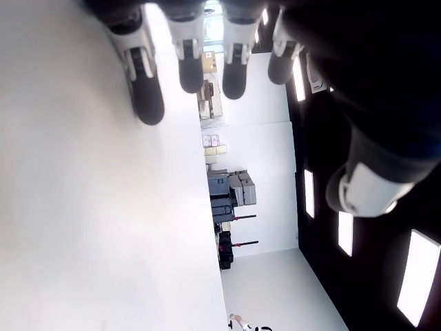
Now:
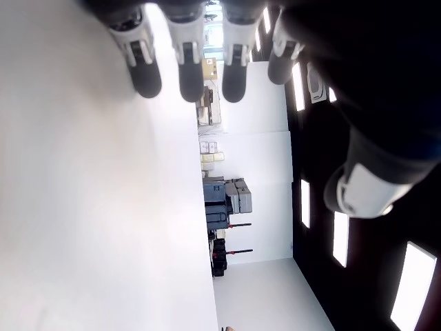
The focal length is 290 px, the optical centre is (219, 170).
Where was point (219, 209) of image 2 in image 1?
[224, 202]
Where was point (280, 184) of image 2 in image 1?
[283, 175]
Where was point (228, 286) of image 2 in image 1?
[235, 278]
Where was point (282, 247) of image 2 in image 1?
[288, 237]
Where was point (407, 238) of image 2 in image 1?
[412, 227]
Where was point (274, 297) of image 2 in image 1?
[281, 288]
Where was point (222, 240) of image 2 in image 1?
[228, 232]
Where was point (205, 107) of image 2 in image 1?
[206, 101]
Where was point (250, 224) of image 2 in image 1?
[255, 216]
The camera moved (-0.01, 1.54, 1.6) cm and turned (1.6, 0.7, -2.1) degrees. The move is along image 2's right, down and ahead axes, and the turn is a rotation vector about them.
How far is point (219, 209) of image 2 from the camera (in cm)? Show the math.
Same point in image 1: (224, 202)
Lens distortion: small
Without the rotation = (224, 202) rotated by (-1.6, -0.7, 2.1) degrees = (219, 210)
Disparity in y = 210 - 209 = 1 px, too small to triangulate
Depth by eye ≈ 404.8 cm
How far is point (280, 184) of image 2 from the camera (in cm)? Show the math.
Same point in image 1: (283, 175)
Lens distortion: small
Without the rotation = (283, 175) rotated by (-1.6, -0.7, 2.1) degrees = (279, 185)
Disparity in x = 279 - 280 = -1 px, too small to triangulate
Depth by eye ≈ 452.4 cm
